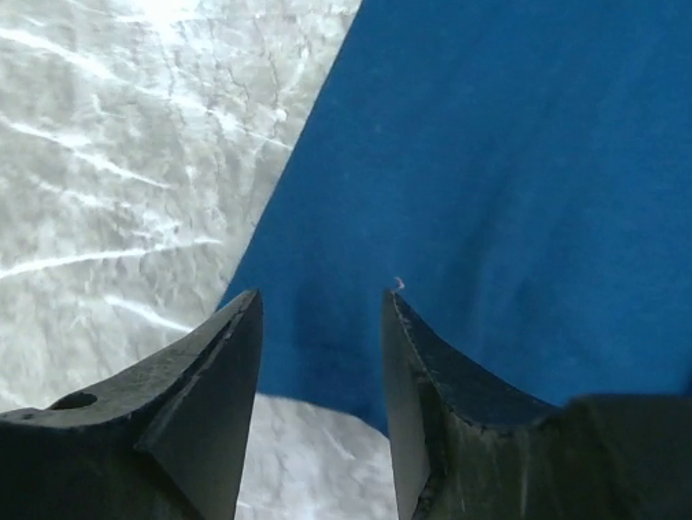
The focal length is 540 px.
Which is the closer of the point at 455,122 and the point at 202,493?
the point at 202,493

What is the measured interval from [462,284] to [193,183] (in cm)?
10.5

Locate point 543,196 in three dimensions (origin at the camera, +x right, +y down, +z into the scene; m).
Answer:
(0.071, -0.023, 0.194)

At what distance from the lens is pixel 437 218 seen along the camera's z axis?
0.640 feet

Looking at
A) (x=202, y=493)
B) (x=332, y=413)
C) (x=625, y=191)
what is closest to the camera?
(x=202, y=493)

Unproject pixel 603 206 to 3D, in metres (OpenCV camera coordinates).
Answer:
(0.094, -0.020, 0.196)

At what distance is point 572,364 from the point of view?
219 mm

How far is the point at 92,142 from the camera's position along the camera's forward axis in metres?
0.181

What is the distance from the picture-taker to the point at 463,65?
177mm

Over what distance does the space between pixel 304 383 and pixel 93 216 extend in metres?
0.101

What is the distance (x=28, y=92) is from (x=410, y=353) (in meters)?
0.158

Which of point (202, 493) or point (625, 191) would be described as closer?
point (202, 493)

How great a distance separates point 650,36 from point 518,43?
1.74 inches

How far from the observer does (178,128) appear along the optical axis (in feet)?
0.594

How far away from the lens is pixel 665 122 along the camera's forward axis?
185 mm

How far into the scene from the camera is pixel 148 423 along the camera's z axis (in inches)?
2.62

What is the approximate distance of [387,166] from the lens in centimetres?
18.7

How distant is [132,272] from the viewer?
0.198 m

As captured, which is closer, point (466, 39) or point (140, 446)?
point (140, 446)

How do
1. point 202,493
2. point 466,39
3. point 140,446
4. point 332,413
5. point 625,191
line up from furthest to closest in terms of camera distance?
point 332,413, point 625,191, point 466,39, point 202,493, point 140,446

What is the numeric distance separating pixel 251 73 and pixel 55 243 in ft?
0.309

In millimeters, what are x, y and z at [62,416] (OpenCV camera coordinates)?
(-34, 19, 65)

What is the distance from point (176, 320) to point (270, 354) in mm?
38
